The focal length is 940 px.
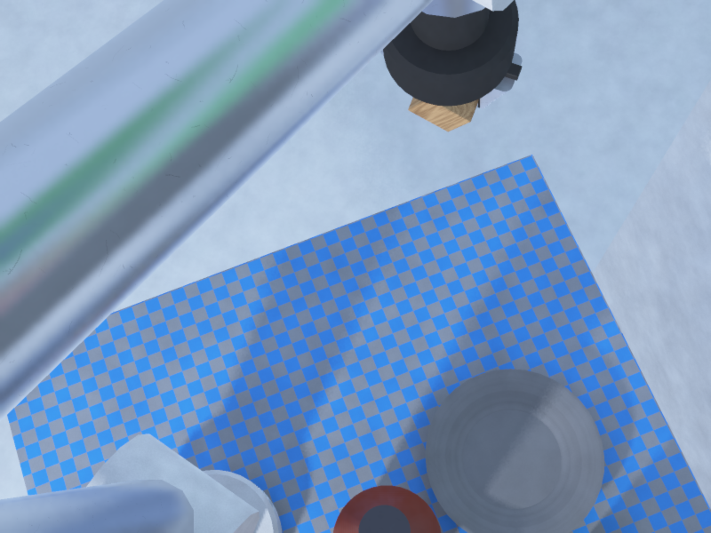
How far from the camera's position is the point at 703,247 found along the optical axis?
112.9 centimetres

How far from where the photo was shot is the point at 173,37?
0.311 metres

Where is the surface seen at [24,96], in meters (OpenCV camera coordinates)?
(-0.731, -0.376, 2.070)

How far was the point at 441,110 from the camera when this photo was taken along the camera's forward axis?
66.7 centimetres

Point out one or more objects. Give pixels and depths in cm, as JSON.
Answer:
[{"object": "plate", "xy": [515, 455], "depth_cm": 84.2}]

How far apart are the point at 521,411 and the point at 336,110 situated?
4.180 feet

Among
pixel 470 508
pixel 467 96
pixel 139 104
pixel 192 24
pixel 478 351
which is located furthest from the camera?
pixel 478 351

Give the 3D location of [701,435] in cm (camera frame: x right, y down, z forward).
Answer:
(50.2, 24.5, 135.9)

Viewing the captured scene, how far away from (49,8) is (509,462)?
67.97 inches

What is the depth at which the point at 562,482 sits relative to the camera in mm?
831

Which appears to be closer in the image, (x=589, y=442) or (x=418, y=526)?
(x=418, y=526)

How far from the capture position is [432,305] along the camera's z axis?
0.896m

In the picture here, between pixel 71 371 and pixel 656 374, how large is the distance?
0.924m

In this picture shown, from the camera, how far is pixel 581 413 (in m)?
0.836

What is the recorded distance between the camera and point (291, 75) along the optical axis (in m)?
0.331

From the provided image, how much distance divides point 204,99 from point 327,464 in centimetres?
59.4

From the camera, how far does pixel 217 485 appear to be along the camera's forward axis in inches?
25.42

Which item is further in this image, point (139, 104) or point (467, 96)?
point (467, 96)
